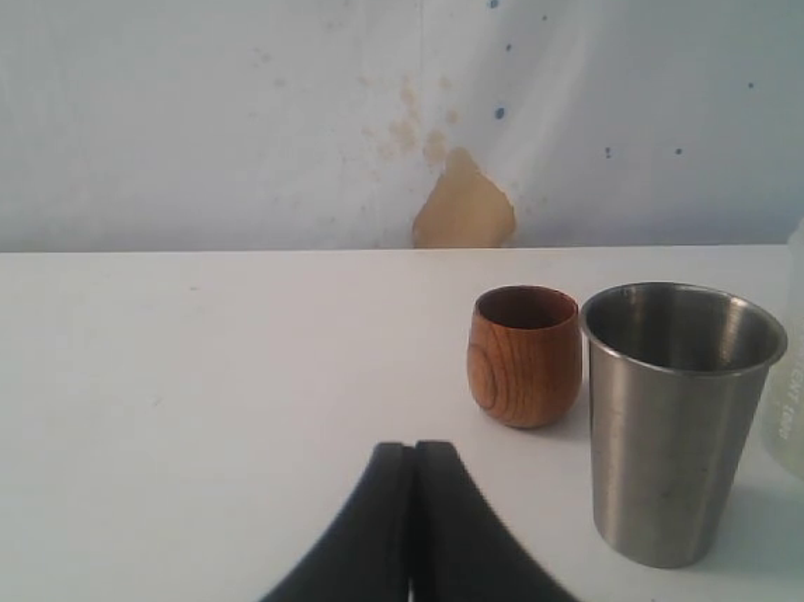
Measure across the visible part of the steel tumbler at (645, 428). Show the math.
Physical span ≈ 13.7 cm
Opposite edges: (604, 539), (700, 286)
Span in the image = √((700 - 604)² + (539 - 286)²) = 271 px
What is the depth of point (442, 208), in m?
0.735
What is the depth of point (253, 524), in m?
0.377
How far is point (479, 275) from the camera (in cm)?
66.5
